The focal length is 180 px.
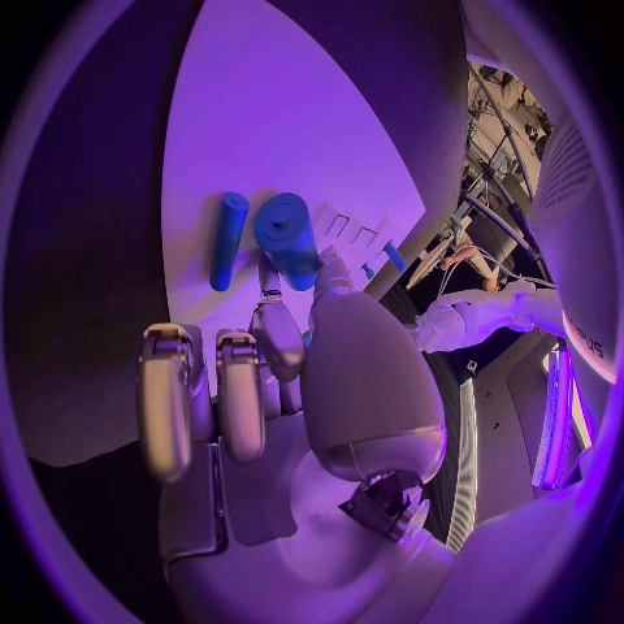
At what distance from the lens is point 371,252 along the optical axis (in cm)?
25.2

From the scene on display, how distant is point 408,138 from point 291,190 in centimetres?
13.1

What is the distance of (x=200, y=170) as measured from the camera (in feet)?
0.205

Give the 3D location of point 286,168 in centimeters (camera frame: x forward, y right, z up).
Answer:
(8.9, -1.2, 6.7)

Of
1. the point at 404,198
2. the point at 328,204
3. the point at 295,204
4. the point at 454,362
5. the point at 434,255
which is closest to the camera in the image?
the point at 295,204

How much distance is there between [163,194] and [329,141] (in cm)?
9.6

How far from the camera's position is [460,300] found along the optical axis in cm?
33.5

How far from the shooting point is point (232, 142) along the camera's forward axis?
2.44 inches

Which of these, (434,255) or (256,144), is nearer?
(256,144)

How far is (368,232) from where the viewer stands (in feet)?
0.536

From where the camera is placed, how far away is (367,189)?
0.473 ft

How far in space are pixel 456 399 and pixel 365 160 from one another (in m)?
2.861

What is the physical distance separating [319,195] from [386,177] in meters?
0.085

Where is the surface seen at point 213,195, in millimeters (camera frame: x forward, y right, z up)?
(75, -48, 48)

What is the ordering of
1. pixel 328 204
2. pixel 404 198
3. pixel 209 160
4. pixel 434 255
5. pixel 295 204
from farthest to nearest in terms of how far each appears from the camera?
pixel 434 255 > pixel 404 198 > pixel 328 204 > pixel 295 204 > pixel 209 160

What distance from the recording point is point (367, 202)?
0.159m

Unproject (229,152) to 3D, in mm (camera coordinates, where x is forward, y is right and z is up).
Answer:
(65, -37, 60)

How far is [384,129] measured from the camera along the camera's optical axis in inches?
3.98

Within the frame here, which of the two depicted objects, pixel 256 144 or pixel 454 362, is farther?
pixel 454 362

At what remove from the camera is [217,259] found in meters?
0.090

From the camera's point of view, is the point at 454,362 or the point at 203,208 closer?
the point at 203,208

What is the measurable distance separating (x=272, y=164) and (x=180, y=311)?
105 millimetres

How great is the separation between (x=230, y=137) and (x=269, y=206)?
1.52 inches
